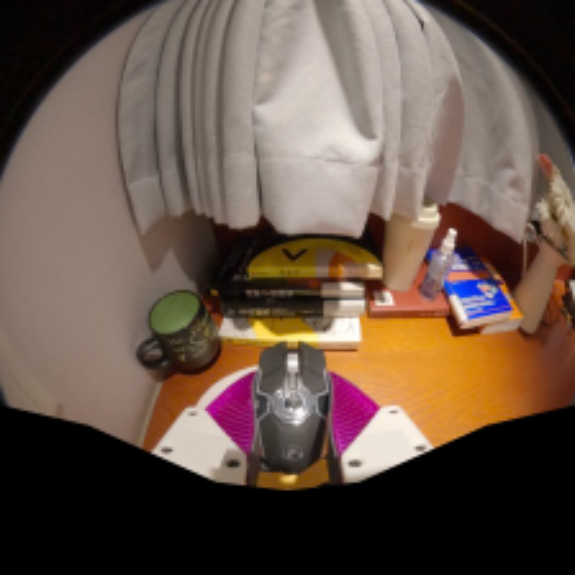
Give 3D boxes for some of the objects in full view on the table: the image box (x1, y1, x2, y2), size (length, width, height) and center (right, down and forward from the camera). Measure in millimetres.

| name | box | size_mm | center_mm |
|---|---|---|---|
| dark green mug | [136, 290, 221, 375] | [110, 82, 100] | [-147, 83, 286] |

